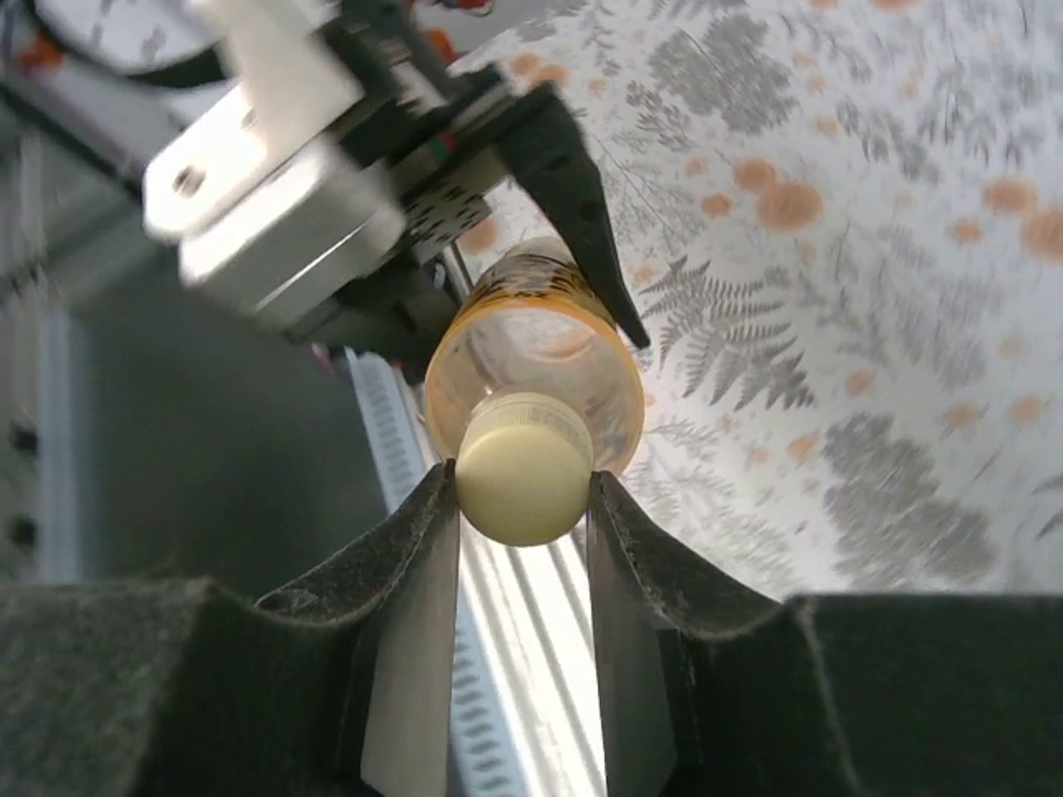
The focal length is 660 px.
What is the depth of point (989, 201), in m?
0.451
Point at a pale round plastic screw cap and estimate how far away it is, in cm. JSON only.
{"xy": [525, 457], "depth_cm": 13.3}
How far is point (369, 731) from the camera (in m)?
0.060
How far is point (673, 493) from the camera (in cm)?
45.5
